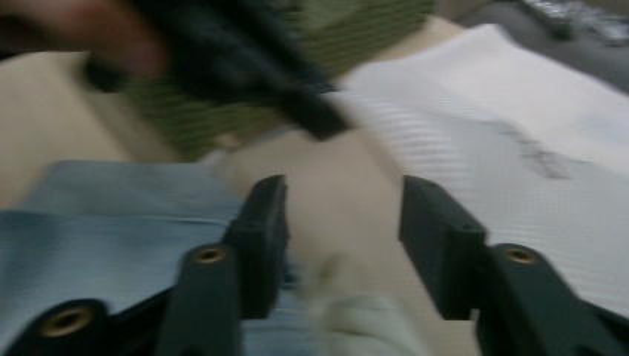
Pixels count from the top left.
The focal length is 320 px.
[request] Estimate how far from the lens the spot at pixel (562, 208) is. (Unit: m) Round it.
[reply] The spot at pixel (562, 208) sits about 0.26 m away.
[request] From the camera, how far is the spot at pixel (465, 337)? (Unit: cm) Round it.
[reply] Its depth is about 20 cm.
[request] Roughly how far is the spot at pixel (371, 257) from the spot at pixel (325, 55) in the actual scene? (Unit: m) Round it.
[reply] Roughly 0.21 m.
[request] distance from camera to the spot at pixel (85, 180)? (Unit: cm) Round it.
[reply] 28 cm.
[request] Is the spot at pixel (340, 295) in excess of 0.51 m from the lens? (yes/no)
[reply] No
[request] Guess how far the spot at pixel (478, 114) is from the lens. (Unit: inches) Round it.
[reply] Maybe 13 in.
